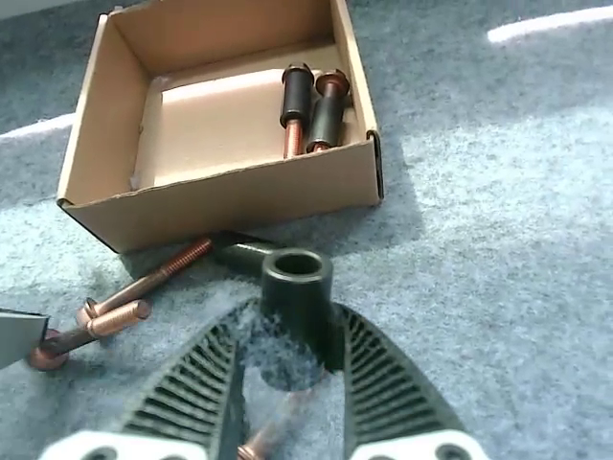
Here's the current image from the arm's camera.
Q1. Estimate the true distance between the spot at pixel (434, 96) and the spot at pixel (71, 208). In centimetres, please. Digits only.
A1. 20.7

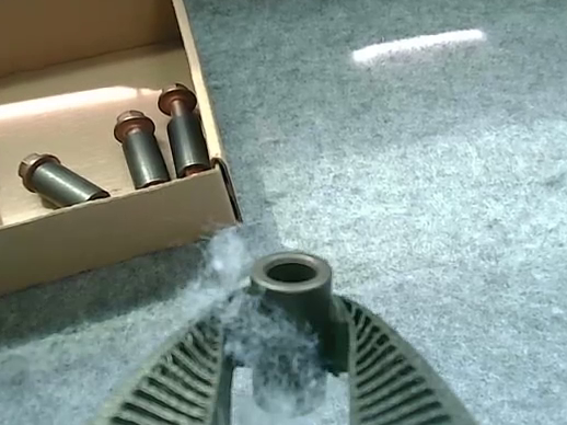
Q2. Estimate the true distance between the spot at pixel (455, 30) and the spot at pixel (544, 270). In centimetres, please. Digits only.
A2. 16.8

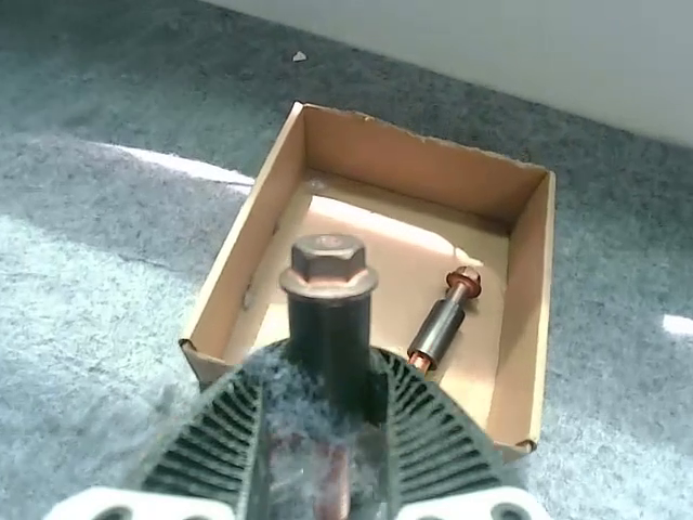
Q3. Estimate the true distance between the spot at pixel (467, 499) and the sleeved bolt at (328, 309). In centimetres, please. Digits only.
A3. 4.1

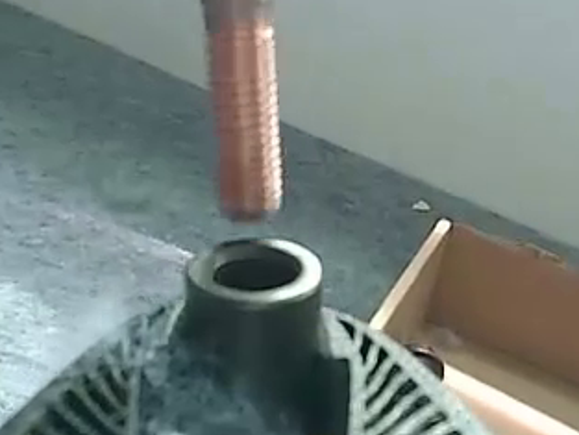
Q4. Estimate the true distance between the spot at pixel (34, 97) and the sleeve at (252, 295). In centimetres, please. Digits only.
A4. 41.8

